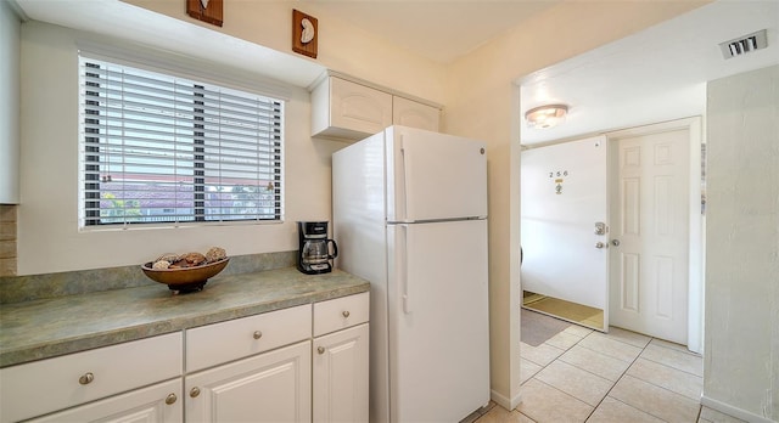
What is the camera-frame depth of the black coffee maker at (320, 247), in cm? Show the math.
Edges: (317, 221), (317, 274)
Physical size across the line of sight ≈ 33.0 cm
Size in pixels = 274 − 221 = 53 px
Focal length ≈ 270 px
Distance = focal length × physical size / size in pixels = 270 × 33.0 / 53 = 168.1 cm
